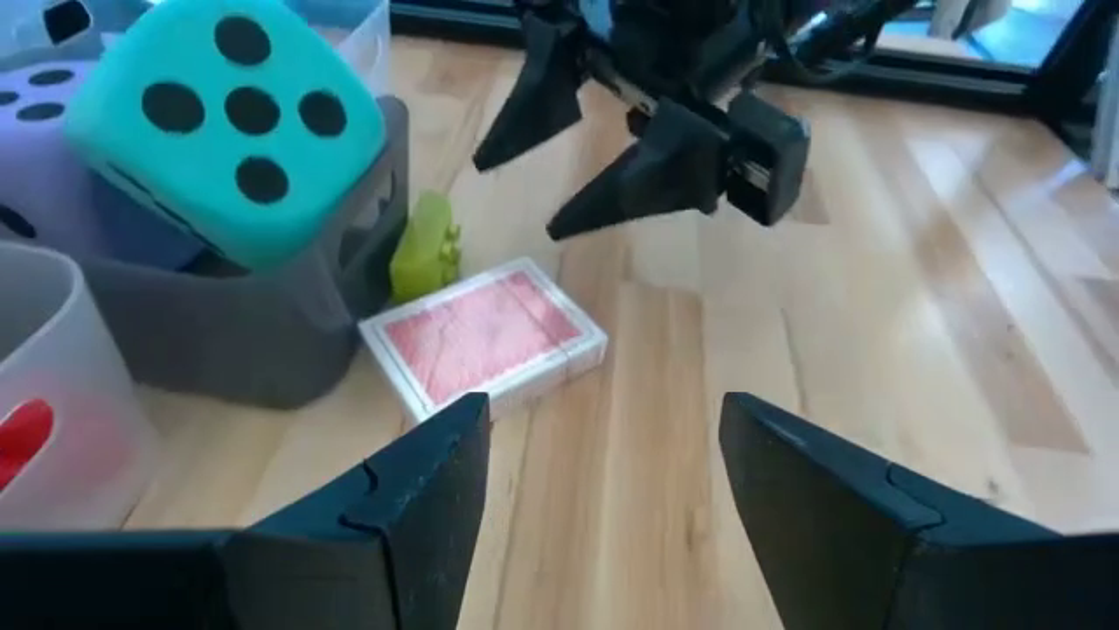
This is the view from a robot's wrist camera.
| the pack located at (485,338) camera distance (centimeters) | 25 |
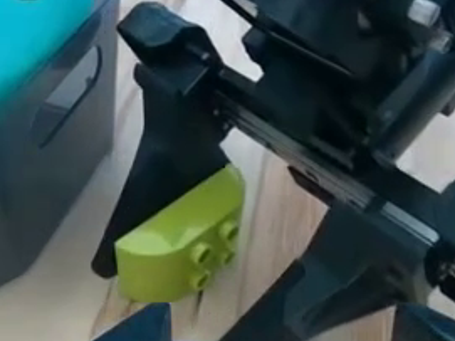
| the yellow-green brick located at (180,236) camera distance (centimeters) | 21 |
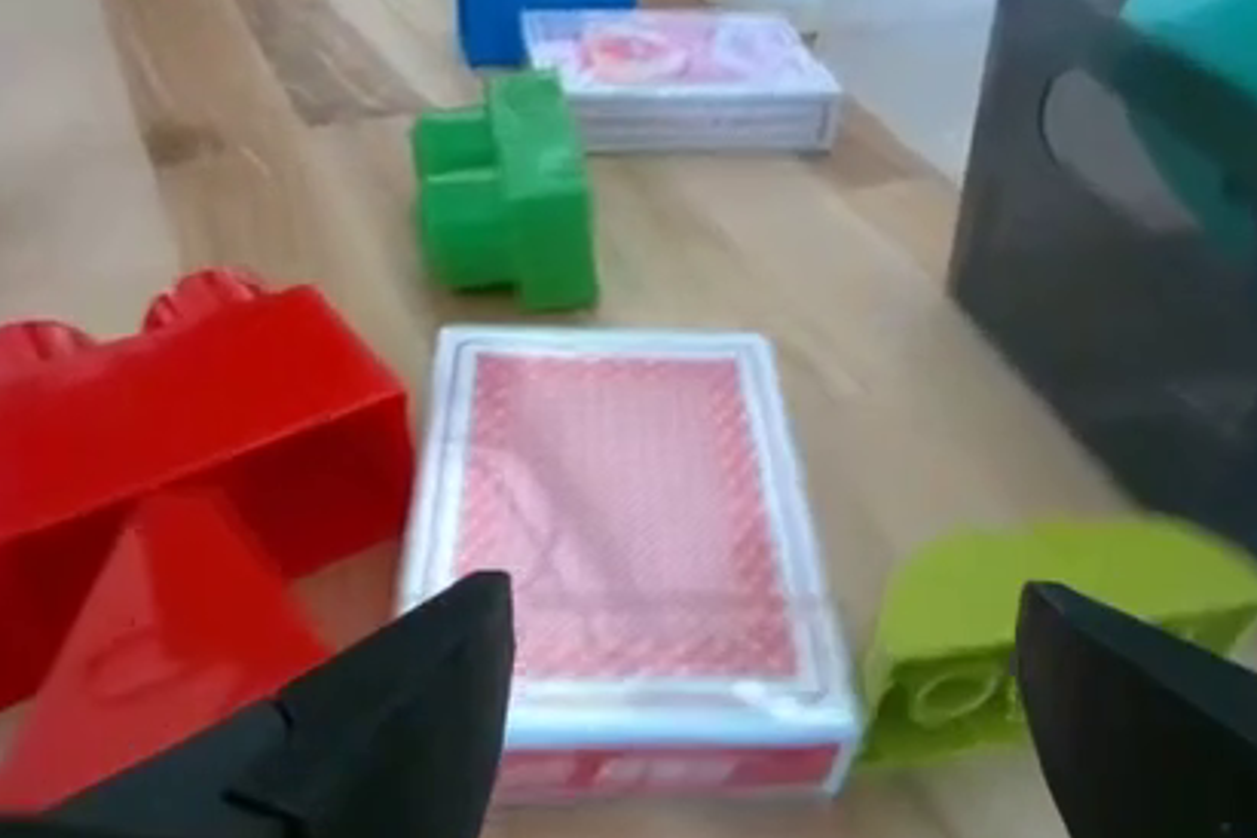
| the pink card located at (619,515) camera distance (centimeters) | 16 |
